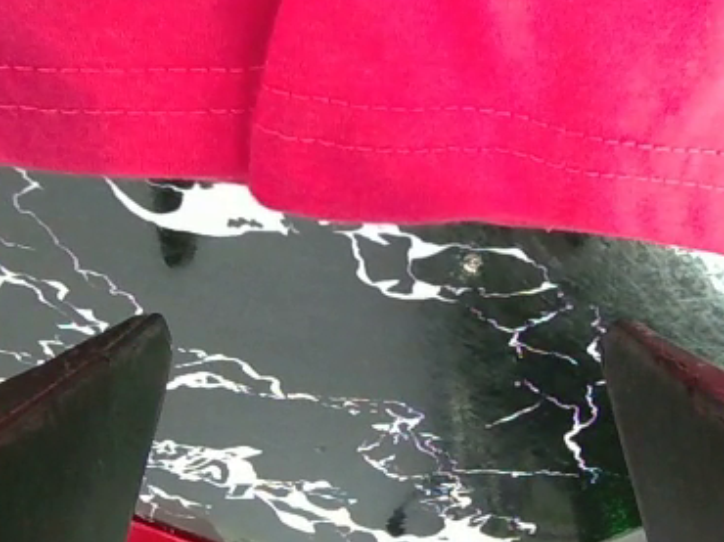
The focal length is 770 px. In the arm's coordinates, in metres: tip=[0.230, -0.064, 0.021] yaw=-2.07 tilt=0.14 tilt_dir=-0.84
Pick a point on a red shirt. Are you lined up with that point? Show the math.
Red shirt: at (691, 6)
Where the gripper would land: (384, 287)
Error right in the picture ≈ 0.045 m
Error up in the picture ≈ 0.066 m
Picture right, in the arm's axes = (cos(yaw), sin(yaw)) = (cos(-2.07), sin(-2.07)) = (-0.479, -0.878)
Picture up, in the arm's axes = (-sin(yaw), cos(yaw)) = (0.878, -0.479)
Move = error right * picture right + error up * picture up = 0.045 * (-0.479, -0.878) + 0.066 * (0.878, -0.479) = (0.036, -0.071) m
Goal = tip + move = (0.230, -0.064) + (0.036, -0.071) = (0.266, -0.135) m
Distance to move = sqrt(0.036^2 + (-0.071)^2) = 0.080 m
Lined up (within 0.02 m)? 0.080 >= 0.02, so no
